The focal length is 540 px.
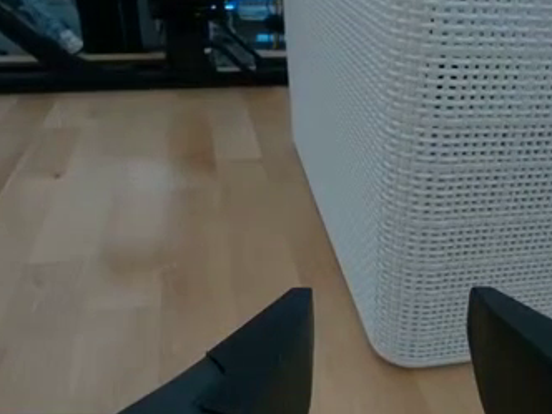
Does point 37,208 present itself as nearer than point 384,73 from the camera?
No

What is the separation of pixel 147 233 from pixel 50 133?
0.24 metres

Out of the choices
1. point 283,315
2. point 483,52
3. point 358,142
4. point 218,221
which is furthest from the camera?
point 218,221

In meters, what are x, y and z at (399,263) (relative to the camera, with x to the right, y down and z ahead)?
(0.058, 0.026, 0.247)

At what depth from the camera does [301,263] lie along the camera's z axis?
1.236 ft

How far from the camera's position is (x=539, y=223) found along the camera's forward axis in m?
0.24

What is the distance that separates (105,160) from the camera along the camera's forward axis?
0.53m

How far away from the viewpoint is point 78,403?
28.0cm

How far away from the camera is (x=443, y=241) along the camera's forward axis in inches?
9.32

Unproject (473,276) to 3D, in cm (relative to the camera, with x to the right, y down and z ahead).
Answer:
(9.5, 3.4, 25.1)

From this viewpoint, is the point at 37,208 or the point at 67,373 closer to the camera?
the point at 67,373

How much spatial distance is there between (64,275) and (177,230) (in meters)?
0.08

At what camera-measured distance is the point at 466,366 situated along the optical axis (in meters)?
0.28

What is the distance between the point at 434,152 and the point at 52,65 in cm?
63.3

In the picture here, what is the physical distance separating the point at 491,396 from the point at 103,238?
1.180 ft

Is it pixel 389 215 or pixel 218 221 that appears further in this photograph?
pixel 218 221

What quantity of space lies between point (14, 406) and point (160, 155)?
0.30m

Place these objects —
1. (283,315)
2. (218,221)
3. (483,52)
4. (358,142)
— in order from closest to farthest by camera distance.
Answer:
(283,315)
(483,52)
(358,142)
(218,221)

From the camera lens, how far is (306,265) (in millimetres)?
375

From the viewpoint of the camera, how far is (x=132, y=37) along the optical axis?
110.2 centimetres

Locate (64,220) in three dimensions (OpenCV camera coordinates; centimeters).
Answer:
(-16.0, 1.1, 43.2)

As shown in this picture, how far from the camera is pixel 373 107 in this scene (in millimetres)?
230

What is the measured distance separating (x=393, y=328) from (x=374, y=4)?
0.16 metres
